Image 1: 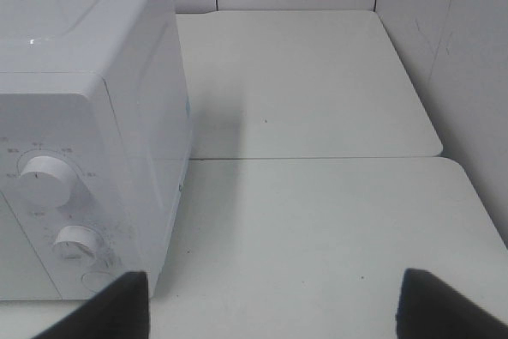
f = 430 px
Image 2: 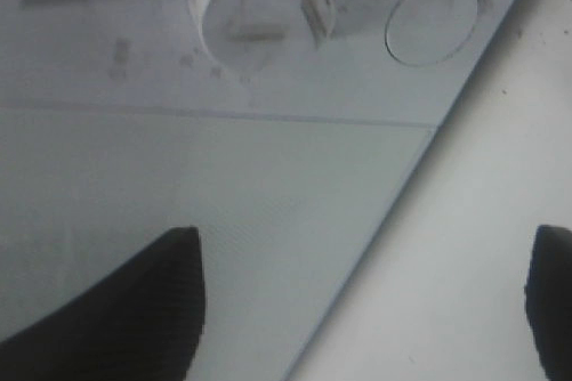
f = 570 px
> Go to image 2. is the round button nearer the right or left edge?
right
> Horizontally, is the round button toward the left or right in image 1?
left
